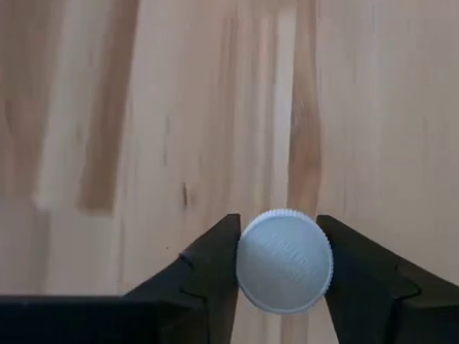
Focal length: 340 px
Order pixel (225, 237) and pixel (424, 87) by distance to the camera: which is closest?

Pixel (225, 237) is nearer the lens.

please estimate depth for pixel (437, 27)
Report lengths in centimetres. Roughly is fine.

Approximately 17 cm.

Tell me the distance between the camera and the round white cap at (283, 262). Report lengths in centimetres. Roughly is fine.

I'd say 9 cm.

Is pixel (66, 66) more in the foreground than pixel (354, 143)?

no

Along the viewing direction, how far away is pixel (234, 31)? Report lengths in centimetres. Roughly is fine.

Maybe 19 cm.

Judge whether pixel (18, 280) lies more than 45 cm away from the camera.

no

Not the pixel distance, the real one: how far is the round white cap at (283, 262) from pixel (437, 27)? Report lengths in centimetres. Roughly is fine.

About 16 cm.

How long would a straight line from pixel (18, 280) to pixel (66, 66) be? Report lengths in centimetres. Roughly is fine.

My estimate is 12 cm.

